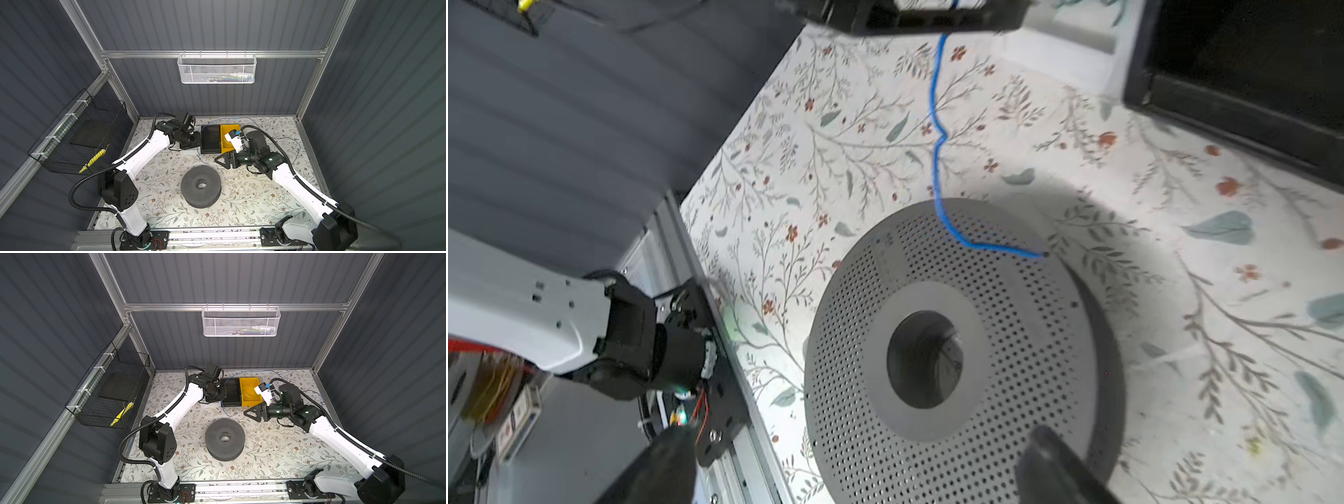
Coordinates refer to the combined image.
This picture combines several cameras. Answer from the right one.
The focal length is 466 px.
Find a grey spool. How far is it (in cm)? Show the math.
Pixel: (1008, 329)
Edge pixels: (836, 502), (1068, 268)
Size in the image = √((1068 - 836)² + (502 - 268)²) = 330 px
Physical size ≈ 19.3 cm
Distance = focal length × physical size / size in the image = 466 × 19.3 / 330 = 27.3 cm
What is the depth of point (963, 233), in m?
0.304
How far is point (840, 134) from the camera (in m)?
0.531
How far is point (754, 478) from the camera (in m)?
0.423
